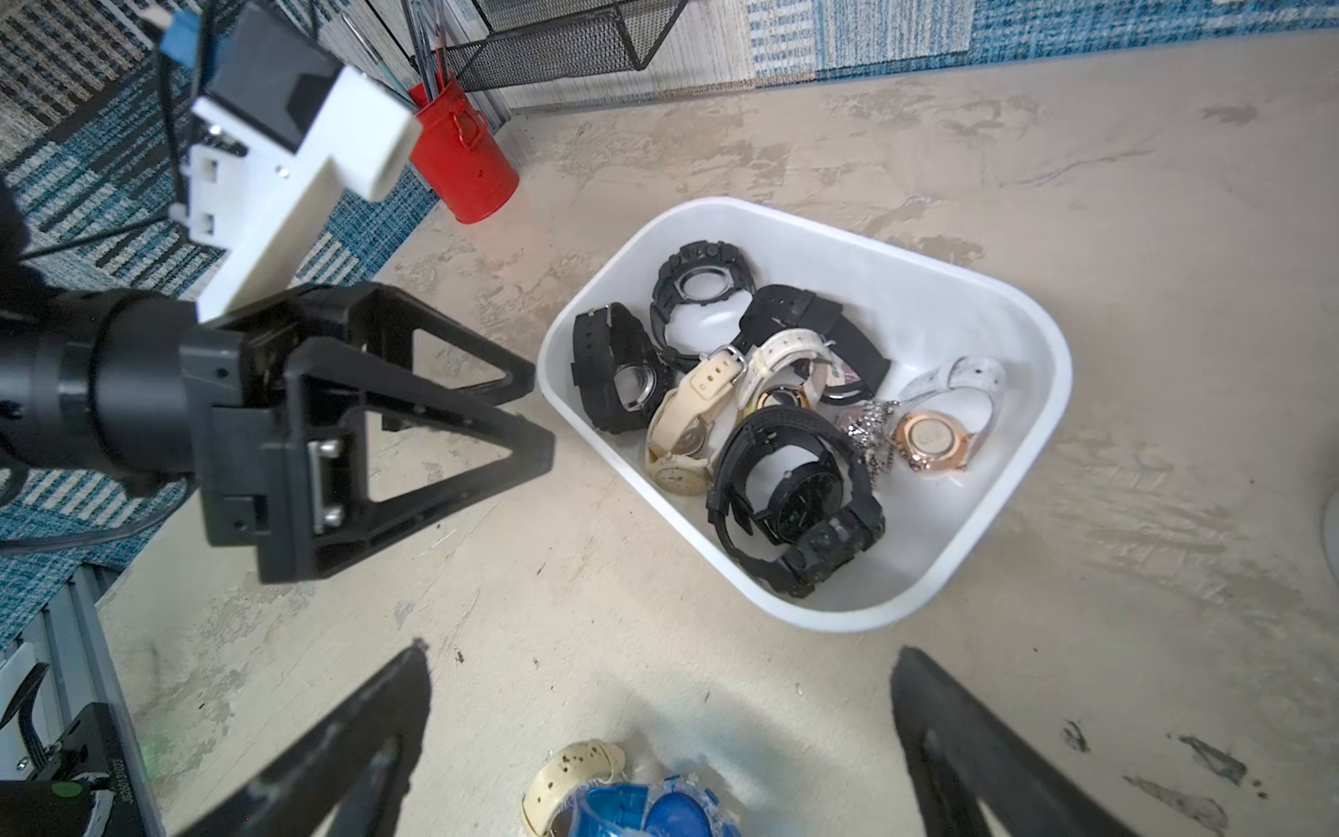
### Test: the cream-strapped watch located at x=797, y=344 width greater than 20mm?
Yes

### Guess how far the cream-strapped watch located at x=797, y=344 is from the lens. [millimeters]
Roughly 236mm

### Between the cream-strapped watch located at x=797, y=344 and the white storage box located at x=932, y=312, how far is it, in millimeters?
Roughly 69mm

